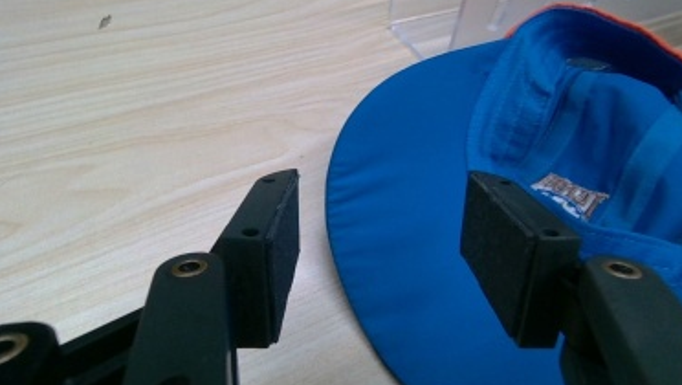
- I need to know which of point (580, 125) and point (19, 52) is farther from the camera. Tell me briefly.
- Probably point (19, 52).
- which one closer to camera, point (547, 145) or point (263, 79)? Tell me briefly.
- Point (547, 145), by the look of it.
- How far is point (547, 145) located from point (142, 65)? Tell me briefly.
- My estimate is 22.9 cm.
